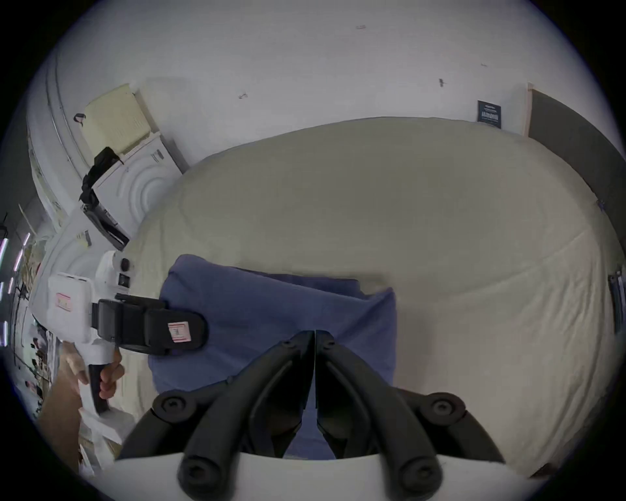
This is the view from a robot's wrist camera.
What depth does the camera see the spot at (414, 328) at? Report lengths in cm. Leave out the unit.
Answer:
15.7
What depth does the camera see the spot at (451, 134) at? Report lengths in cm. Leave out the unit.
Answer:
42.5
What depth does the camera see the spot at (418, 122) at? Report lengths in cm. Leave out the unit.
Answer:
53.9
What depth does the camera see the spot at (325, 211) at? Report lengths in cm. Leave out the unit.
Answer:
29.7
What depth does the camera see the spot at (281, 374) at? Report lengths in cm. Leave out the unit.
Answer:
6.3
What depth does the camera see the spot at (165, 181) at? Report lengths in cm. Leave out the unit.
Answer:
84.5
